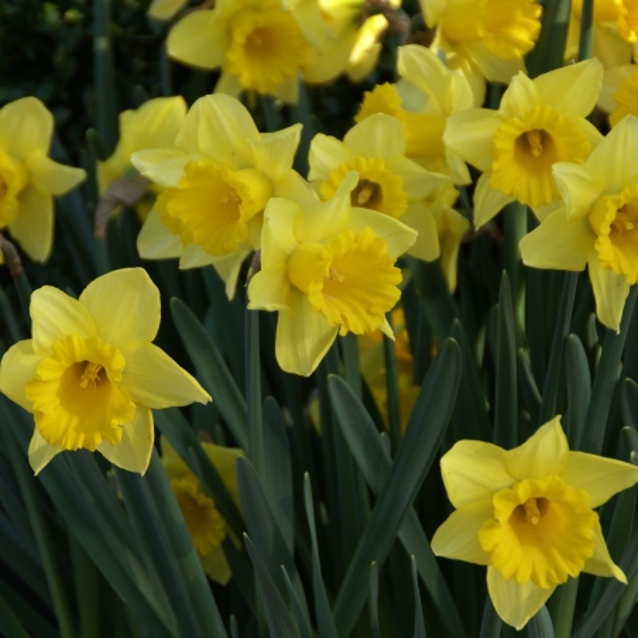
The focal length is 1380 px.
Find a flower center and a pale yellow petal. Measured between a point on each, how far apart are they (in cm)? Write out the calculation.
Flower center: at (72, 397), depth ≈ 60.4 cm
Pale yellow petal: at (158, 378), depth ≈ 59.0 cm
Gap across the image ≈ 4.0 cm
Depth gap = 60.4 - 59.0 = 1.4 cm
Straight-line distance = √(gap across the image² + depth gap²) = √(4.0² + 1.4²) = 4.2 cm
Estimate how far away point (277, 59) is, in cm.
83.5
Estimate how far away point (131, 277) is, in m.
0.590
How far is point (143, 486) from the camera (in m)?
0.632
